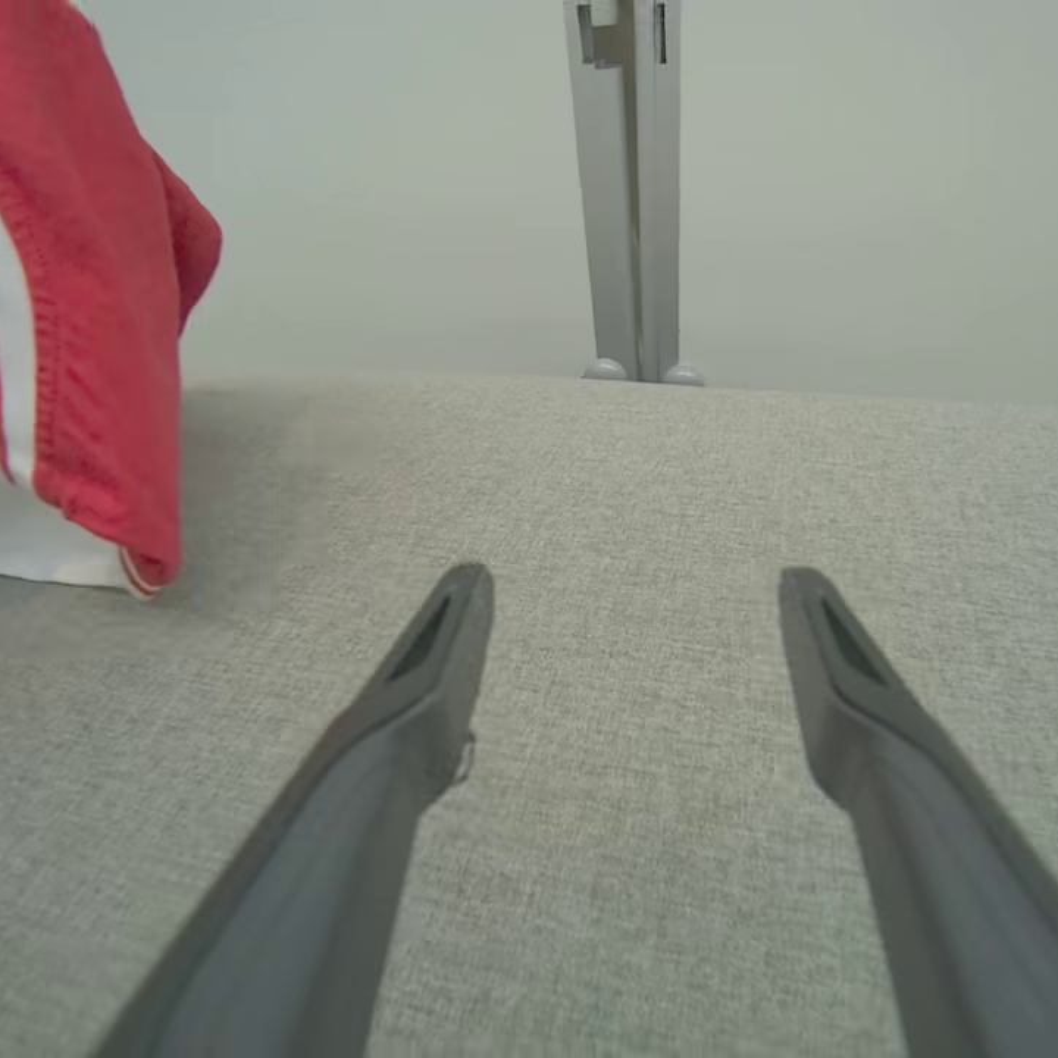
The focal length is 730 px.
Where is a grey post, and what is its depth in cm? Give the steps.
Location: (625, 190)
Edge pixels: (580, 195), (680, 189)
Size in the image = √((680 − 580)² + (195 − 189)²) = 100 px
Physical size ≈ 7.8 cm
Distance = focal length × physical size / size in the image = 730 × 7.8 / 100 = 56.9 cm
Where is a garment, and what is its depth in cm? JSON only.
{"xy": [68, 294], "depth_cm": 18.2}
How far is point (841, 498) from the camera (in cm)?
24.9
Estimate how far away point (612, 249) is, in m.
0.589
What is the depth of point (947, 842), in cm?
6.6
